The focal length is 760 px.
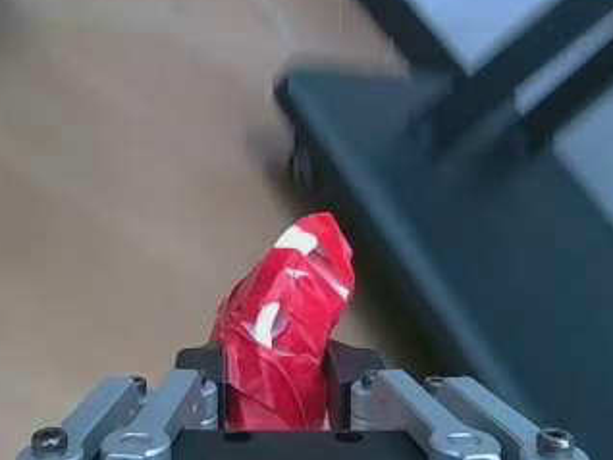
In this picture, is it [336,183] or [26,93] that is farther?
[336,183]

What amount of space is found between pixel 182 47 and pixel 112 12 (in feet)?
0.24

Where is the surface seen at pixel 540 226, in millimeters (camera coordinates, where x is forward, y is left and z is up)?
(739, -220, 5)

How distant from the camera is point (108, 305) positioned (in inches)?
18.02

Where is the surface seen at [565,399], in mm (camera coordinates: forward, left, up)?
(569, -185, -122)

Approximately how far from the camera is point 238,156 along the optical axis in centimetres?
64.9

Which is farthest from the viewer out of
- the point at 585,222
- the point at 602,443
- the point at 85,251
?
the point at 585,222

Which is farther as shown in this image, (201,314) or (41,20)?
(41,20)

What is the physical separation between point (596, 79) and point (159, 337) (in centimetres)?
54.6

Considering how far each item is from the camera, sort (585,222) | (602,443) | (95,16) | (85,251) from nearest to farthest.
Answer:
(85,251)
(602,443)
(95,16)
(585,222)

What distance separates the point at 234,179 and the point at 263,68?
199 millimetres

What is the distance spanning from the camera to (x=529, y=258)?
680 mm

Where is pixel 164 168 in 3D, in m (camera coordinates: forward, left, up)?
(0.575, 0.110, 0.048)

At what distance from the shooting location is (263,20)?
2.793ft

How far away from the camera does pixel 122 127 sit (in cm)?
57.2

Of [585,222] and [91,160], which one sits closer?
[91,160]

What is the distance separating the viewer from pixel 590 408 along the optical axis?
0.58 metres

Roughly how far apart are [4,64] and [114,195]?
0.424 feet

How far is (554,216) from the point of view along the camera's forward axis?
30.70 inches

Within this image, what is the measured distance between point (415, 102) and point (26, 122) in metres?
0.38

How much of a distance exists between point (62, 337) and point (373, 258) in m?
0.33

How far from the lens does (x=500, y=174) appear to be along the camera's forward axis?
75.4 centimetres

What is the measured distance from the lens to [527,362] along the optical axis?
0.57 meters
